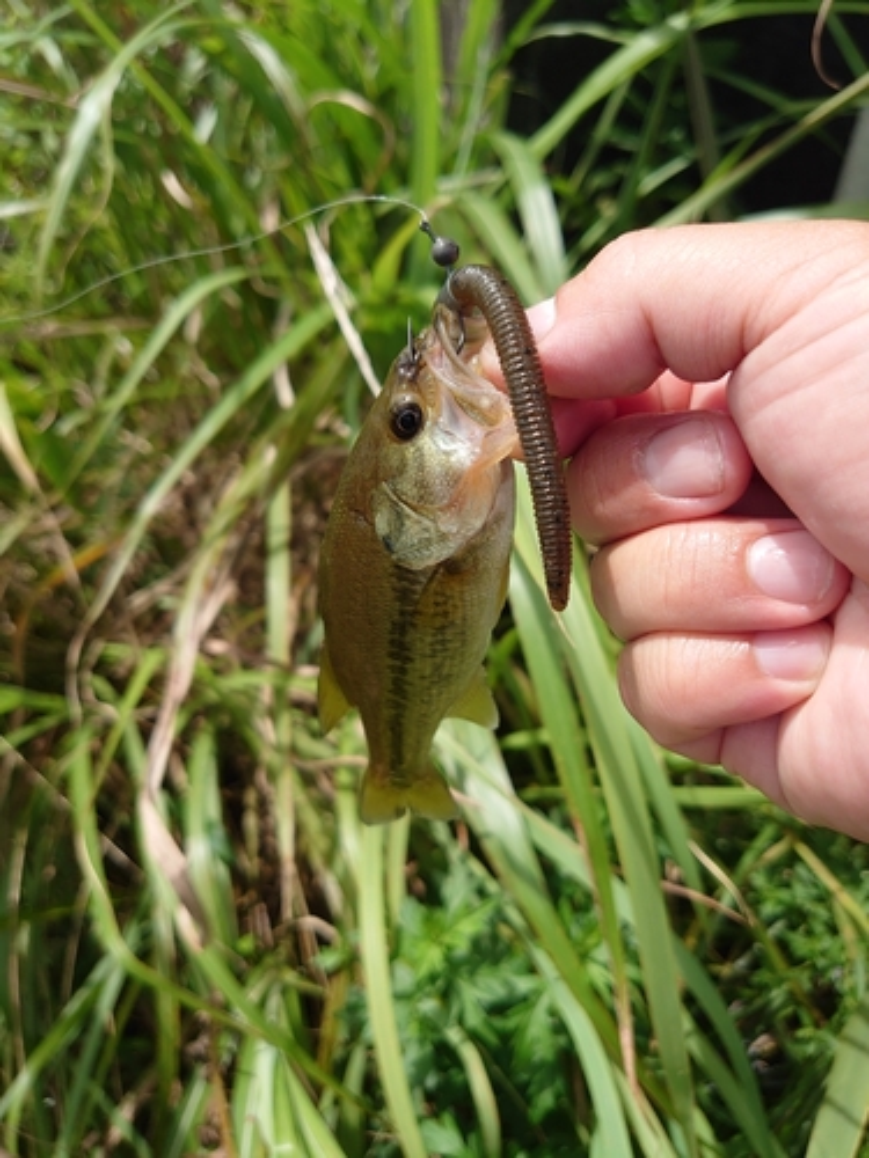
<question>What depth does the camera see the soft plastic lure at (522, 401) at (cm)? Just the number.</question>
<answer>17.9</answer>
